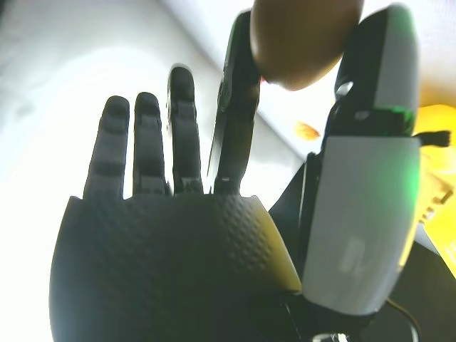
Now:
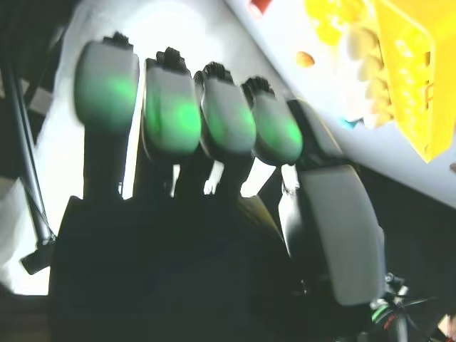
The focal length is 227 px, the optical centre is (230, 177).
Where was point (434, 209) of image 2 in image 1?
[442, 268]
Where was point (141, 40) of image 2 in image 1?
[63, 111]
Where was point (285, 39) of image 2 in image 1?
[278, 101]
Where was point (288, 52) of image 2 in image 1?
[282, 113]
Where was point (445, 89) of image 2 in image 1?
out of view
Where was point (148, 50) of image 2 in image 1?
[77, 123]
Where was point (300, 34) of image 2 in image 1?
[302, 106]
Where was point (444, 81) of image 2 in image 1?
out of view
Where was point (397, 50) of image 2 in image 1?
out of view
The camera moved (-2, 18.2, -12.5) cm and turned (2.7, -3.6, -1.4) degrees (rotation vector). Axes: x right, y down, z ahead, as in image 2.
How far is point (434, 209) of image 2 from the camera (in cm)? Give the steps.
Match in image 1: (442, 268)
Lens distortion: too large to triangulate
Estimated depth ≈ 63.3 cm
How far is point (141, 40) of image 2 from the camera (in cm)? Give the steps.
Match in image 1: (63, 111)
Lens distortion: too large to triangulate
Estimated depth ≈ 41.1 cm
